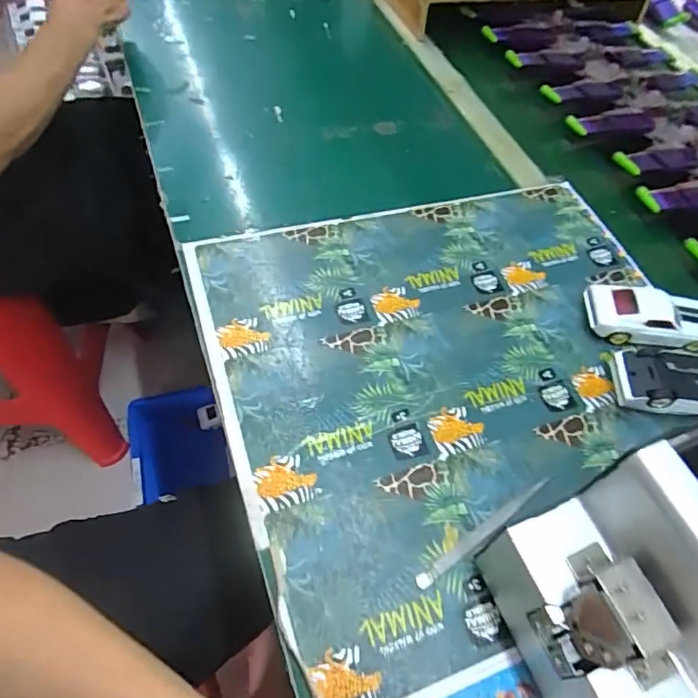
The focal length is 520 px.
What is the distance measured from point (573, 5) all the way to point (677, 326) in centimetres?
66.2

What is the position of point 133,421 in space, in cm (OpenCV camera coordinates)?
(-47.3, 16.4, 118.5)

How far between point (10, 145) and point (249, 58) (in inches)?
13.83

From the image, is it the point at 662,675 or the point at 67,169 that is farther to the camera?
the point at 67,169

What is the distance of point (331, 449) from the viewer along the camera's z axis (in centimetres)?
41.0

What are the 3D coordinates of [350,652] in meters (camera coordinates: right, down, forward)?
(0.001, 0.197, 0.327)

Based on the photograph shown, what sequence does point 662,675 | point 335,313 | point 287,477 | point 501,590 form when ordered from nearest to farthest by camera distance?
point 662,675, point 501,590, point 287,477, point 335,313

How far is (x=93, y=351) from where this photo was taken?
107.5 cm

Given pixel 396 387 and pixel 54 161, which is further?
pixel 54 161

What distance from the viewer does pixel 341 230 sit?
0.56 meters

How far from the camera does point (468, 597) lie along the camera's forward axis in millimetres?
348

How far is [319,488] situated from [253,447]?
0.207ft

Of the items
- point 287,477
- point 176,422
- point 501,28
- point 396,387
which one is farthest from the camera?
point 176,422

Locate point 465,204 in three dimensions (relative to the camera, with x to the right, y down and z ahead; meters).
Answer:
(0.136, -0.166, 0.595)

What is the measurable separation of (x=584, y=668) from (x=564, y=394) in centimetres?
23.9

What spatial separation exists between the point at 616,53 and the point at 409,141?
0.41m

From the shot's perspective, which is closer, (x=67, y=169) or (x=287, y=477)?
(x=287, y=477)

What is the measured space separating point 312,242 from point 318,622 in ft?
1.18

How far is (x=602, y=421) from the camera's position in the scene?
0.43 metres

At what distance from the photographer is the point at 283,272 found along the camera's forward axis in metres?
0.52

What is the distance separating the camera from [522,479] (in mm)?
399

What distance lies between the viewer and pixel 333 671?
1.048ft

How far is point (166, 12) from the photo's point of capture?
2.739ft
